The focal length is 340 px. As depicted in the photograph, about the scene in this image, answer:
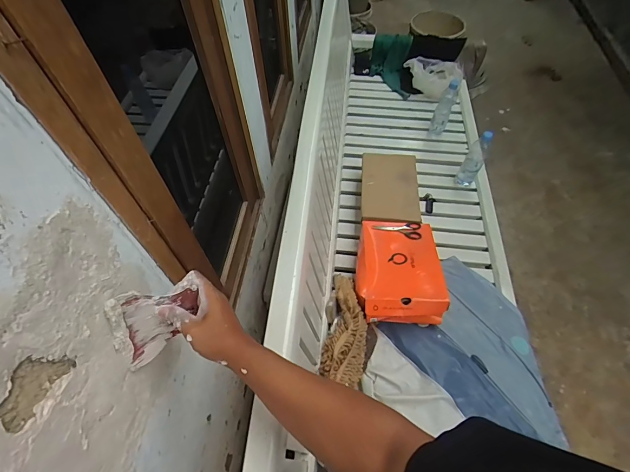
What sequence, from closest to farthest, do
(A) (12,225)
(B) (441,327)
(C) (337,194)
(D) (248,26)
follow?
(A) (12,225) → (D) (248,26) → (B) (441,327) → (C) (337,194)

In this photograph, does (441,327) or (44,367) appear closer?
(44,367)

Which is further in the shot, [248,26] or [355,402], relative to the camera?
[248,26]

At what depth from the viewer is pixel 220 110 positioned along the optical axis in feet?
2.455

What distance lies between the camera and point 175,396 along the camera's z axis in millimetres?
602

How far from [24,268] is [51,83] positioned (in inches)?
6.68

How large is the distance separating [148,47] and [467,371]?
225.3 cm

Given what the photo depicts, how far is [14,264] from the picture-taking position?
0.285 m

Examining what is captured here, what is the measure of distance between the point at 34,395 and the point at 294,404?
25.6cm

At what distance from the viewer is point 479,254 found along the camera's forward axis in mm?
1229

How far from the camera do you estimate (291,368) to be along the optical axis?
0.426 metres

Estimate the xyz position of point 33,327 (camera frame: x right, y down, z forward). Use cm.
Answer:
(-25.2, 8.2, 30.8)

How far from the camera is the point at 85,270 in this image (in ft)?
1.203

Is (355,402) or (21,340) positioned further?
(355,402)

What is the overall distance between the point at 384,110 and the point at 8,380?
1.851 metres

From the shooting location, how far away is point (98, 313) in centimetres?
39.1

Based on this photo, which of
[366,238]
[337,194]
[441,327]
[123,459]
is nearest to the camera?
[123,459]

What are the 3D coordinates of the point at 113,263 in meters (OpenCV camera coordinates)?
(-0.239, 0.032, 0.408)

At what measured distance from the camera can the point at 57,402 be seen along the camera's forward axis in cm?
34.4

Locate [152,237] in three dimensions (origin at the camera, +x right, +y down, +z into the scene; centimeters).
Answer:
(-23.3, 0.2, 49.3)

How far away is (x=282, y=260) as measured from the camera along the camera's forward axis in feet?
2.106

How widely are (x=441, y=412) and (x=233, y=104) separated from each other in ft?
2.993

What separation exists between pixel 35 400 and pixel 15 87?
0.919 feet
